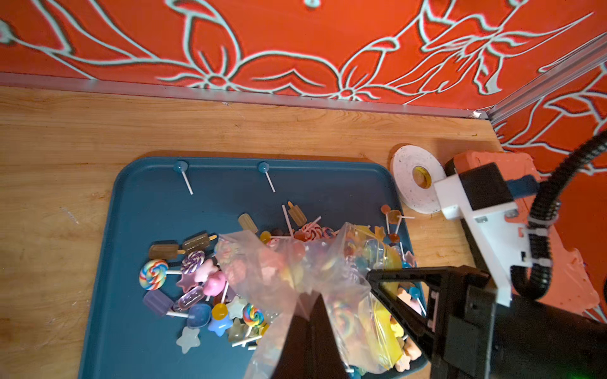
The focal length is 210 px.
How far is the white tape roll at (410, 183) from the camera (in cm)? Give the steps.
Physical size: about 12.3 cm
Opposite edges: (409, 145), (432, 213)
Apparent size = sqrt((432 - 409)^2 + (213 - 145)^2) = 72 px
Distance = focal length * physical size / apparent size = 210 * 12.3 / 72 = 35.9 cm
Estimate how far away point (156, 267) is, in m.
0.220
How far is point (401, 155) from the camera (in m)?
0.388
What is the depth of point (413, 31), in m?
0.323
